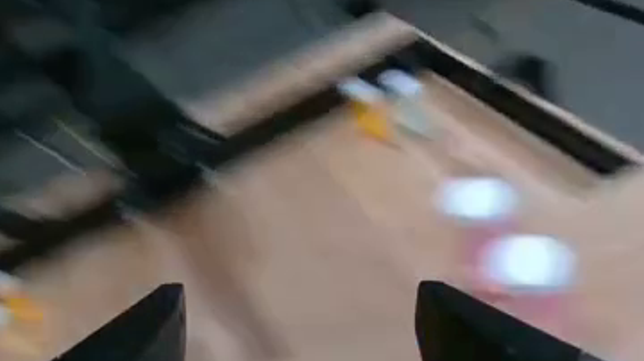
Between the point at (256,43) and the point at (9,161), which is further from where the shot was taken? The point at (256,43).
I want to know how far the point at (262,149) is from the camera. About 72.9 cm.
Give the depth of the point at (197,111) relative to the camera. About 84.9 cm.
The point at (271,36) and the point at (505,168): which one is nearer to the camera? The point at (505,168).
